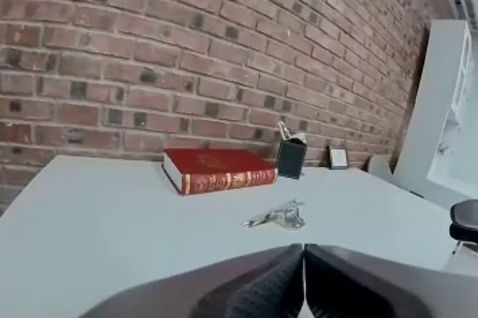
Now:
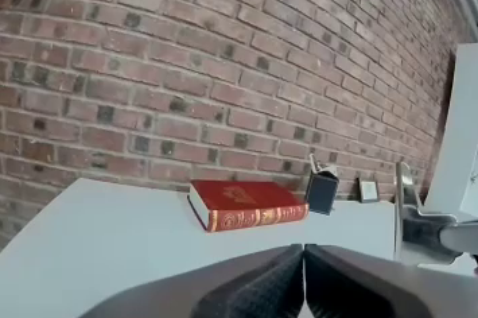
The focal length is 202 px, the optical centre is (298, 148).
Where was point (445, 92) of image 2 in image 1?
[417, 65]
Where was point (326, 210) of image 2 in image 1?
[295, 175]
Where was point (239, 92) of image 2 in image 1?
[208, 62]
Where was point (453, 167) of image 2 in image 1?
[421, 138]
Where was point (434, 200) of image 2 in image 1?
[403, 169]
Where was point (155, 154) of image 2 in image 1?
[128, 126]
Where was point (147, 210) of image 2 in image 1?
[124, 180]
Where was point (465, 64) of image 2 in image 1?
[439, 39]
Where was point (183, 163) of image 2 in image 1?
[156, 134]
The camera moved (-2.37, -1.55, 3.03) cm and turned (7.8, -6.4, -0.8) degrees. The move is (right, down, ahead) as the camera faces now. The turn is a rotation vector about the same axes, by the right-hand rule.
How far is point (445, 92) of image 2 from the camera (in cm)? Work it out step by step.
In image 1: (417, 65)
Lens distortion: too large to triangulate
Estimated depth ≈ 125.5 cm
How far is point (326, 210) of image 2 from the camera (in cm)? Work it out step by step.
In image 1: (295, 175)
Lens distortion: small
Without the rotation = (295, 175) rotated by (-7.8, 6.4, 0.8) degrees = (317, 204)
Parallax in x = 317 - 326 = -9 px, too small to triangulate
Estimated depth ≈ 60.5 cm
